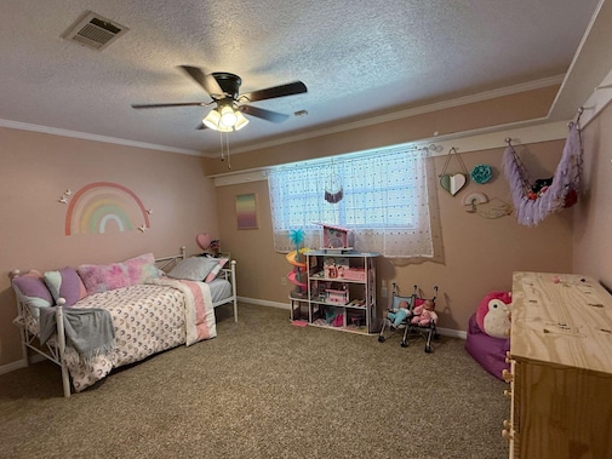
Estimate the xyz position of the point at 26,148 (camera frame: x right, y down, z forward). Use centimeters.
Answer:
(-280, -81, 303)

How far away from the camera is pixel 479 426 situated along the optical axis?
1966 mm

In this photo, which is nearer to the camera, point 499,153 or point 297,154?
point 499,153

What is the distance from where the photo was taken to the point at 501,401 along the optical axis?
2.20 metres

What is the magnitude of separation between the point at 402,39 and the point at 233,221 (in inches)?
139

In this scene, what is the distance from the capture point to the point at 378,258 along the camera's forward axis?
148 inches

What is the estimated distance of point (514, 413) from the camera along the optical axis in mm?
1120

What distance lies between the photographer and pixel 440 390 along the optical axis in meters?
2.36

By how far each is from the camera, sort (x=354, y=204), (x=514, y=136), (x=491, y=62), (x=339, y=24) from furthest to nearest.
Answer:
(x=354, y=204), (x=514, y=136), (x=491, y=62), (x=339, y=24)

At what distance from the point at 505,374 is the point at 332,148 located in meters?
3.07

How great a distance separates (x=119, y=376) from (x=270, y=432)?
1591 millimetres

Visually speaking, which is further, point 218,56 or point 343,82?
point 343,82

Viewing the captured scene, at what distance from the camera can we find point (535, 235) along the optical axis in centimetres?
297

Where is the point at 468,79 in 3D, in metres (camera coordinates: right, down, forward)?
(1.30, -1.21, 2.68)

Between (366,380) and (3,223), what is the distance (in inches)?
142

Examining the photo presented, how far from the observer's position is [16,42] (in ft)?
5.66

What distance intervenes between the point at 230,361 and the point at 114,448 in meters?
1.18

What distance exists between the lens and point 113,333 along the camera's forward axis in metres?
2.60

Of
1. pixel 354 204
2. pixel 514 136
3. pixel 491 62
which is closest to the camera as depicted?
pixel 491 62

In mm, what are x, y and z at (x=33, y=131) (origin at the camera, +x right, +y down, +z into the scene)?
(-2764, -989, 3079)

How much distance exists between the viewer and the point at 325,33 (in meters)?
1.89

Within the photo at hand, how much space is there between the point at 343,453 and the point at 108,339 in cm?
207
